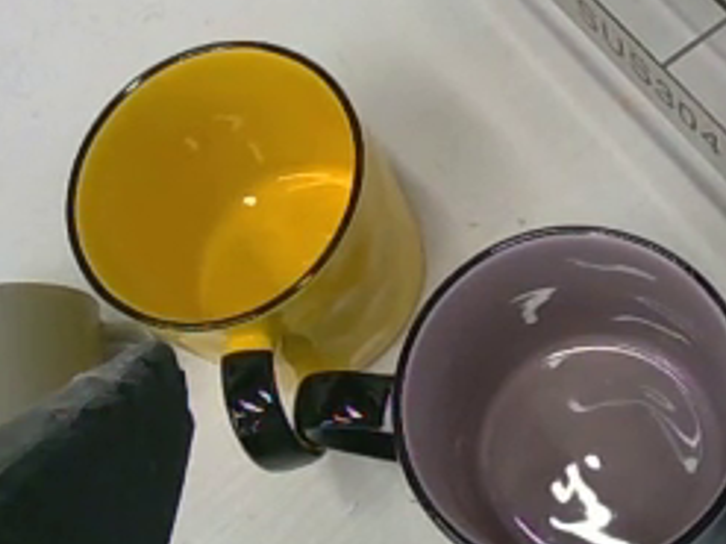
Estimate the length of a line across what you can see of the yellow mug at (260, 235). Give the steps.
True size ≈ 11.0 cm
Opposite edges: (125, 90), (374, 357)
Apparent size = √((374 - 125)² + (357 - 90)²) = 365 px
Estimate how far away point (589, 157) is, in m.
0.396
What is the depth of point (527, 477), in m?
0.349
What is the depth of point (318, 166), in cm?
39.9
